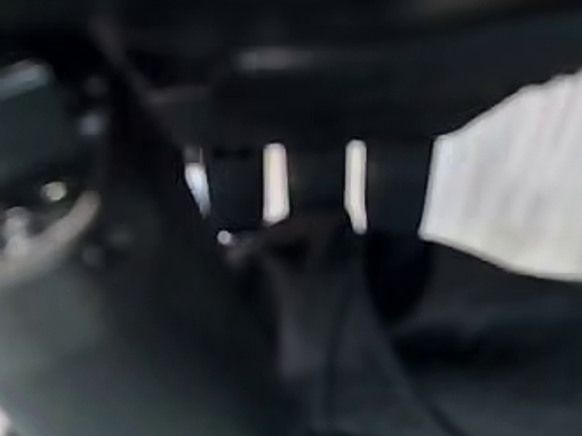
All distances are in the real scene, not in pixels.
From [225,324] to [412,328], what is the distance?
36mm

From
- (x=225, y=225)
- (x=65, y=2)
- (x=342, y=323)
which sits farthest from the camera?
(x=225, y=225)

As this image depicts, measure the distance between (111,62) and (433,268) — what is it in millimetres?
66

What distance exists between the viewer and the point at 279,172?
0.145m

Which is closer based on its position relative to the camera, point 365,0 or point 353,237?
point 365,0

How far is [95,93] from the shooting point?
59 mm

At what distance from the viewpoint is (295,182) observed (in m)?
0.128

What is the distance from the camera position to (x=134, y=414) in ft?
0.197

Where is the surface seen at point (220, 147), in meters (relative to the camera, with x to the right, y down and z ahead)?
(-0.012, -0.012, 0.091)

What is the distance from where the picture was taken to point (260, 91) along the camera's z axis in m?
0.073

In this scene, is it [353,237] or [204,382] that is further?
[353,237]

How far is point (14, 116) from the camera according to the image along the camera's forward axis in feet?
0.182

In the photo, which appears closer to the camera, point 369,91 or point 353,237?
point 369,91

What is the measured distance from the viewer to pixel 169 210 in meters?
0.062

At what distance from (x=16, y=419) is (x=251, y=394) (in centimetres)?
2.8

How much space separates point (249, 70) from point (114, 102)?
1.8cm

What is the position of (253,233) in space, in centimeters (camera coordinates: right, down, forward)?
(-0.8, 0.3, 10.7)

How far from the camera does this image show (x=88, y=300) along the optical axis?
0.055 metres

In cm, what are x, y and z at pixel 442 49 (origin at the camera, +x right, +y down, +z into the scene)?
(2.0, -2.1, 6.9)

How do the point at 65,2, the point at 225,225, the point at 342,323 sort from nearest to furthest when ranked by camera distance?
the point at 65,2
the point at 342,323
the point at 225,225

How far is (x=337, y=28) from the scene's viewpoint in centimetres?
6.4

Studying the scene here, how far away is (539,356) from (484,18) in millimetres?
51

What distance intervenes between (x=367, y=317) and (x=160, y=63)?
47 millimetres
